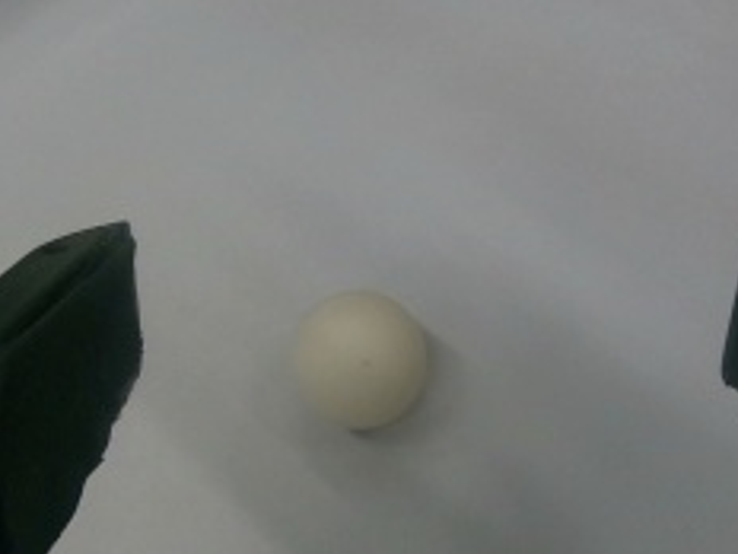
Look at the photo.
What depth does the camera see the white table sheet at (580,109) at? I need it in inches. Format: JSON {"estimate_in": 11.3}
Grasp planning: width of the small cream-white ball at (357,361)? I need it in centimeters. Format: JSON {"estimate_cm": 3.8}
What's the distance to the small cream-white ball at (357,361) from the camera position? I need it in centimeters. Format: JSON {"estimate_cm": 18.7}
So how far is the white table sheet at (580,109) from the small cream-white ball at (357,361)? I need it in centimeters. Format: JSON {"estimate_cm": 16.0}
